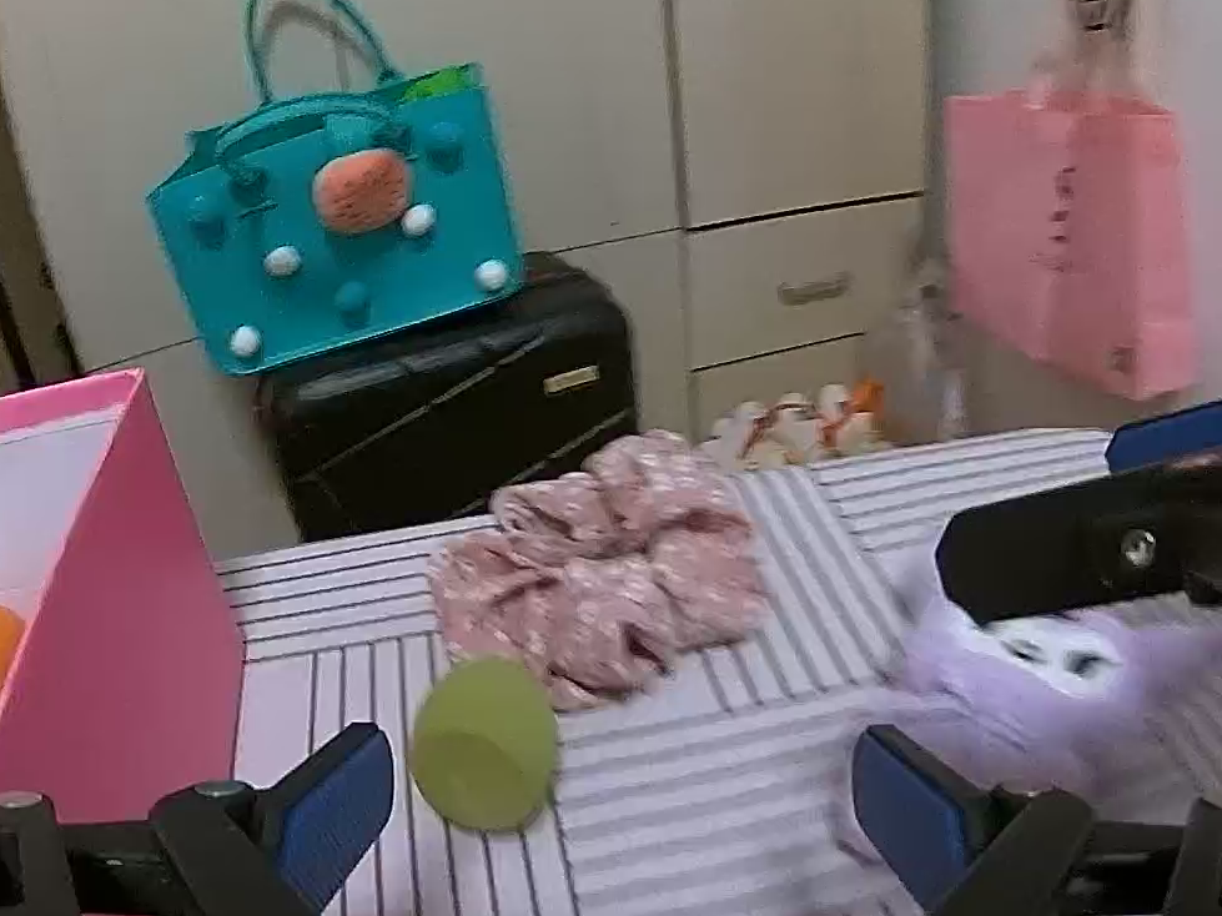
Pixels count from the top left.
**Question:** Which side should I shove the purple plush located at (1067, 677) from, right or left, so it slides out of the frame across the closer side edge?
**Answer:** left

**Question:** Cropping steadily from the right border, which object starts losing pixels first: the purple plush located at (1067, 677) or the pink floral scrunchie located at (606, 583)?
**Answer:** the purple plush

